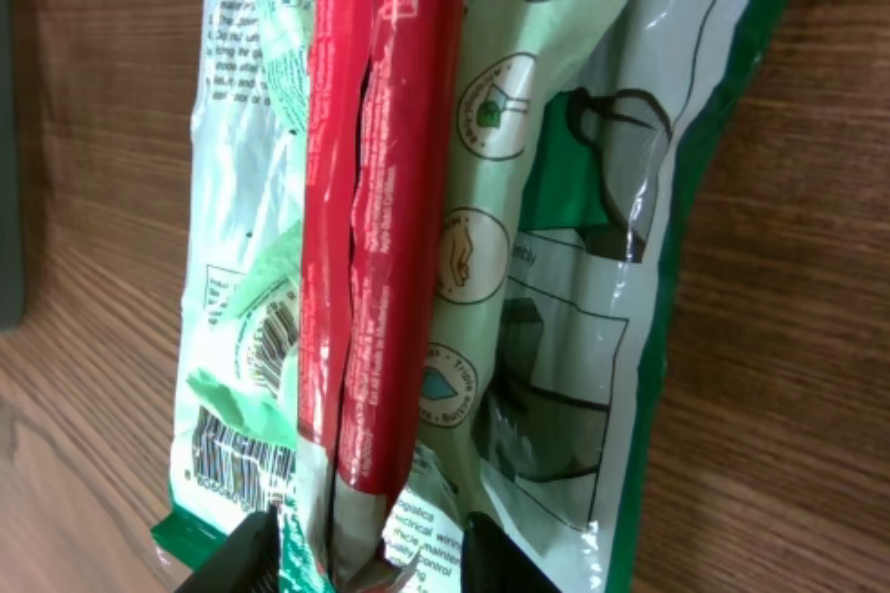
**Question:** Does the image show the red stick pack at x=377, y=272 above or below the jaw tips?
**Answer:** above

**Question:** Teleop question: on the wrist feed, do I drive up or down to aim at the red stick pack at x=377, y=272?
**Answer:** up

